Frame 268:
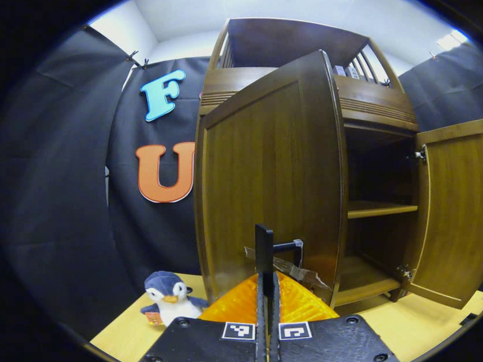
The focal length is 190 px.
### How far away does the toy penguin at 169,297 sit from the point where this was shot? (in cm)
approximately 29.6 centimeters

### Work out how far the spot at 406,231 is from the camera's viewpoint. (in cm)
approximately 32.3 centimeters

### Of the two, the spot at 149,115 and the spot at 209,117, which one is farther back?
the spot at 149,115

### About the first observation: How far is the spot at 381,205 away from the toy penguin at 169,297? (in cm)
approximately 54.9 centimeters

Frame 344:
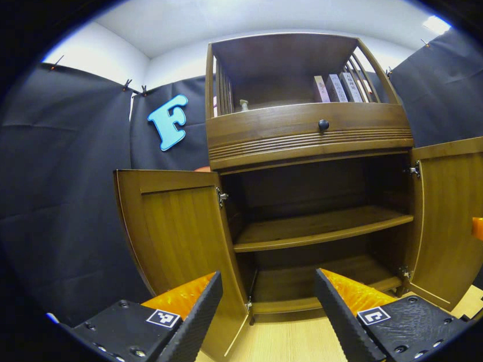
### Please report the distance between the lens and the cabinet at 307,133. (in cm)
approximately 38.0 centimeters

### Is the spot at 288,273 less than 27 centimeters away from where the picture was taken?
nope

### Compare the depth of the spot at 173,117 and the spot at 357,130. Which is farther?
the spot at 173,117

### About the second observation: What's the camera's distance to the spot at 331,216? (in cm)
approximately 56.7 centimeters

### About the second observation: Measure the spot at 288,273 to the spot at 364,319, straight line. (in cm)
approximately 70.2 centimeters

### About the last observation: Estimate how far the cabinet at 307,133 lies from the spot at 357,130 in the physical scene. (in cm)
approximately 12.5 centimeters

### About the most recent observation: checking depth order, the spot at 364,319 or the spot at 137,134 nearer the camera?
the spot at 364,319

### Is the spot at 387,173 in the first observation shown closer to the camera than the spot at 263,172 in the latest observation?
yep

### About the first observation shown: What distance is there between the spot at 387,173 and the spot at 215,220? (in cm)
approximately 51.2 centimeters

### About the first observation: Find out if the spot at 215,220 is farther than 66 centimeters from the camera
nope

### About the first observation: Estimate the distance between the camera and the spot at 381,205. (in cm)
approximately 35.7 centimeters

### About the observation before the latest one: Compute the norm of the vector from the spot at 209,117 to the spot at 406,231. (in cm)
approximately 56.3 centimeters

